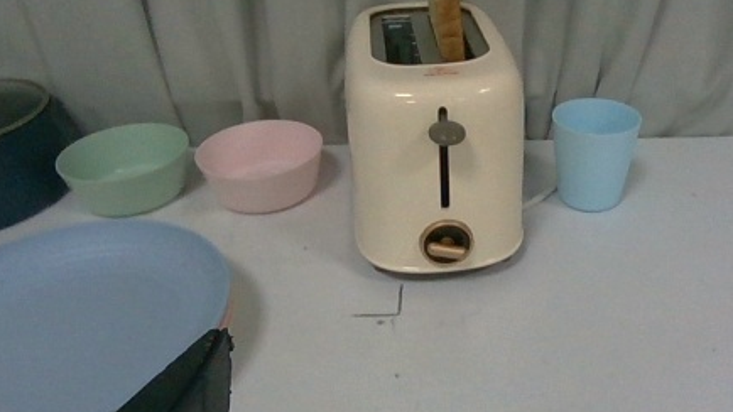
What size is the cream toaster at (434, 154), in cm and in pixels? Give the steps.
Actual size ≈ 20.1 cm
Edges: (434, 29), (434, 272)
Apparent size = 272 - 29 = 243 px
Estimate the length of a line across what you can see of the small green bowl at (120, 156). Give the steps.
Actual size ≈ 11.6 cm
Edges: (56, 169), (186, 169)
Apparent size = 186 - 56 = 130 px
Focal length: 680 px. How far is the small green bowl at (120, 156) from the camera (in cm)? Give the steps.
Distance from the camera = focal length × actual size / apparent size = 680 × 11.6 / 130 = 60.7 cm
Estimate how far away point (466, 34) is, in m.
0.55
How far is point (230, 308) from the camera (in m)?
0.46
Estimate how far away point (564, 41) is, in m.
0.65
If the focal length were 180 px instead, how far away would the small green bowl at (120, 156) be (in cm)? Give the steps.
Distance from the camera = focal length × actual size / apparent size = 180 × 11.6 / 130 = 16.1 cm
